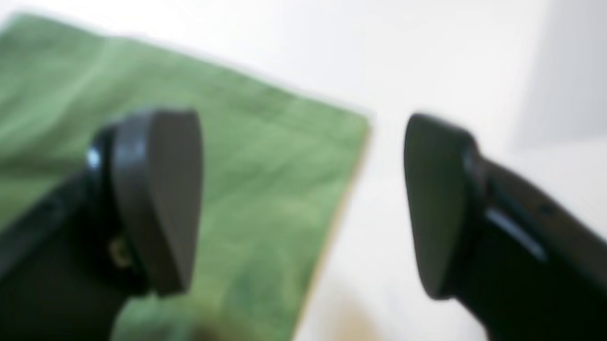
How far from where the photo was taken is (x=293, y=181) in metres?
0.180

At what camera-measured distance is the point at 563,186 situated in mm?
185

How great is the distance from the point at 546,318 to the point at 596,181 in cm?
15.0

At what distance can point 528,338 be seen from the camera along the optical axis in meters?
0.070

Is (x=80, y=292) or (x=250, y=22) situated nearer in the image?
(x=80, y=292)

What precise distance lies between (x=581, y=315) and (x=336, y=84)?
0.142 metres

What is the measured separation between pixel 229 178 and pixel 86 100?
0.222 feet

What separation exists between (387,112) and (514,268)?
0.122 metres

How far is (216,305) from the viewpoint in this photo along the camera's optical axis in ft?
0.557

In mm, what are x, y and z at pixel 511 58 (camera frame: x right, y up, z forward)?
(91, 49, 194)

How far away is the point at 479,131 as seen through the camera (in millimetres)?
188

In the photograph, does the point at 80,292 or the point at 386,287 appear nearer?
the point at 80,292

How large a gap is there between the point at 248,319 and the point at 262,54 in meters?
0.109

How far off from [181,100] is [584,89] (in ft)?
0.572

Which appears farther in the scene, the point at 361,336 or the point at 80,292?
the point at 361,336

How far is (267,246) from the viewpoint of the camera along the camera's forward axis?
0.577 ft

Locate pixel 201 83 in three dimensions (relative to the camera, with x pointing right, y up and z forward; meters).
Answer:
(-0.043, 0.037, 0.186)

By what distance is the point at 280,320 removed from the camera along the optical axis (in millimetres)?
171

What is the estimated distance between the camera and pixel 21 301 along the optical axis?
6.3 centimetres

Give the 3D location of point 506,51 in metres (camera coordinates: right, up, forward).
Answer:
(0.089, 0.053, 0.195)

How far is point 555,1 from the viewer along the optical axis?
200 millimetres
